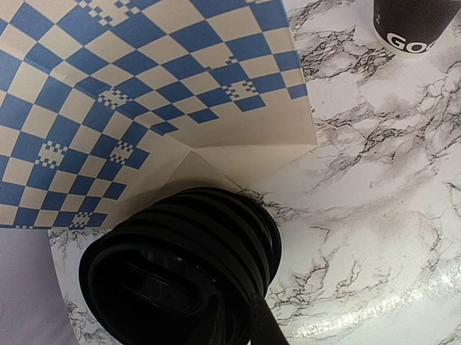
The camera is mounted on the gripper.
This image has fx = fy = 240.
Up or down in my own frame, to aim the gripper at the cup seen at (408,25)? up
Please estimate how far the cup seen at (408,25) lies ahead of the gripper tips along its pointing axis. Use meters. 0.107 m
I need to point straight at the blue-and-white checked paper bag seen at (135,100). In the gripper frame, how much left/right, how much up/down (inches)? left 1.6 in; up 3.1 in
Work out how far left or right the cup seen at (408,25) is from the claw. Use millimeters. right 135 mm
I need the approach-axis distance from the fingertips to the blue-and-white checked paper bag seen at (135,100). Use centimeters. 3.1 cm
